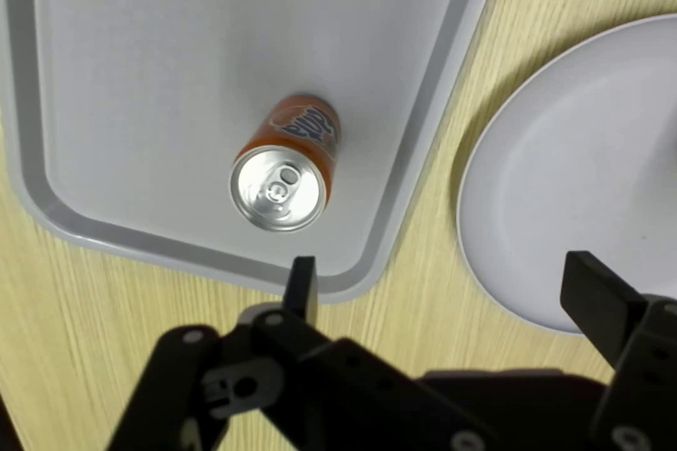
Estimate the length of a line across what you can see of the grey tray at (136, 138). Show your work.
True size ≈ 31.8 cm
Edges: (6, 151), (427, 151)
Size in the image = 427 - 6 = 421 px
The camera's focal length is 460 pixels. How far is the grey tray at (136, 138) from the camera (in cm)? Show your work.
Distance = focal length * true size / size in the image = 460 * 31.8 / 421 = 34.7 cm
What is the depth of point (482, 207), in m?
0.363
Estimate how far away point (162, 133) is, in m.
0.350
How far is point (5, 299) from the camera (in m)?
0.443
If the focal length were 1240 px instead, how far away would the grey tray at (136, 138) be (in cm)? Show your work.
Distance = focal length * true size / size in the image = 1240 * 31.8 / 421 = 93.7 cm
